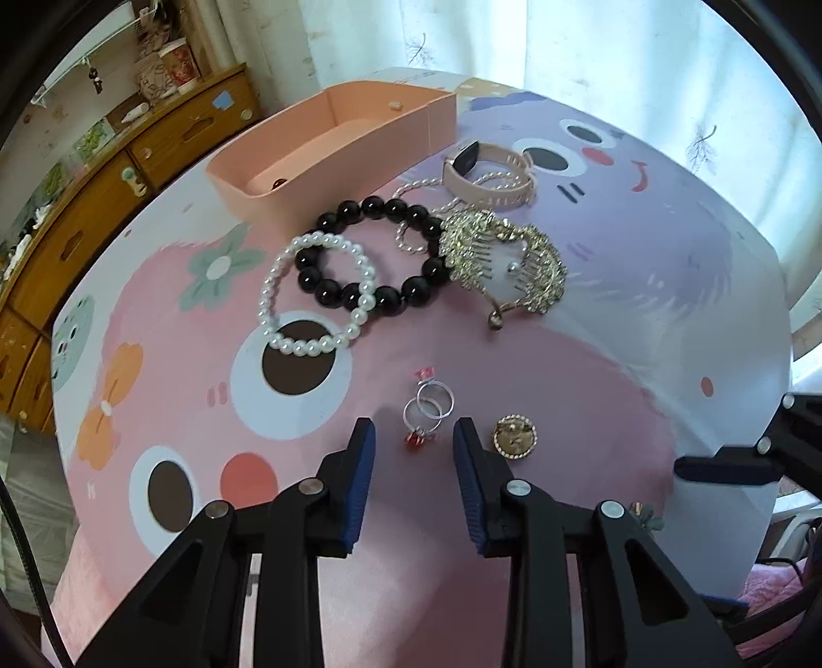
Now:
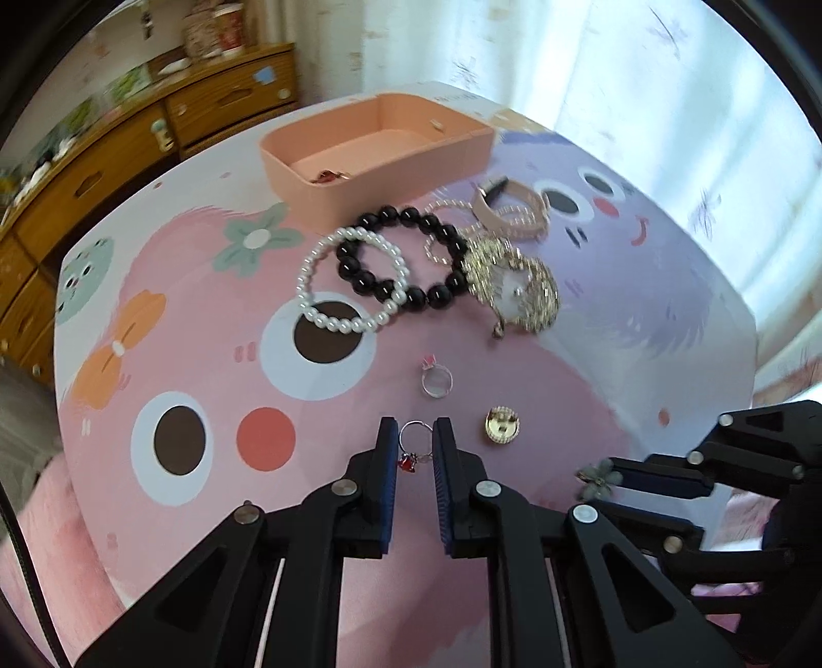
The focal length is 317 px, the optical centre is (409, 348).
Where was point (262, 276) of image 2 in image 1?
[226, 307]
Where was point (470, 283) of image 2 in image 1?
[451, 268]
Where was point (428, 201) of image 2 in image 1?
[395, 187]
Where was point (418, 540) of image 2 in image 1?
[429, 583]
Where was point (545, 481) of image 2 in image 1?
[576, 494]
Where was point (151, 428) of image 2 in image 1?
[144, 486]
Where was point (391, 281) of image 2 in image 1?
[356, 285]
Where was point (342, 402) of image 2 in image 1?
[321, 437]
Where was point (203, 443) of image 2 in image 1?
[191, 498]
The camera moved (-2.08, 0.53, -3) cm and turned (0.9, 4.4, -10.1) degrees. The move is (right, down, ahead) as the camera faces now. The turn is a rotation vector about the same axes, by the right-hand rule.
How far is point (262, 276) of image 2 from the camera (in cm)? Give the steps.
Match in image 1: (226, 307)
Lens distortion: too large to triangulate
Depth by eye ≈ 19.2 cm
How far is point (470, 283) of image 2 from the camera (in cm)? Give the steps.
Match in image 1: (451, 268)
Lens distortion: small
With the camera's turn undone = (451, 268) rotated by (-0.9, -4.4, 10.1) degrees = (439, 280)
Parallax in x = 439 - 470 = -31 px
Pixels from centre = 439 - 409 = 30 px
Depth = (focal length · move right - pixels from centre · move ahead) / parallax = (317 · (-2.08) - 30 · (-3)) / (-31) = (-659.36 - (-90)) / (-31) = -569.36 / (-31) = 18.4 cm
